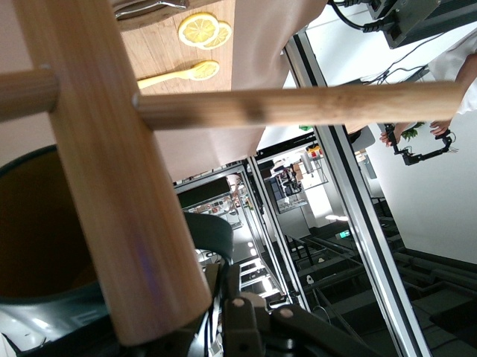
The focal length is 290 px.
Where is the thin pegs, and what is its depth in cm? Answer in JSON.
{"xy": [298, 104], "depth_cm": 7.1}
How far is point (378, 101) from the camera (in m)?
0.069
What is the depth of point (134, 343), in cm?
7.0
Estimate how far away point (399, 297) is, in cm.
48.8
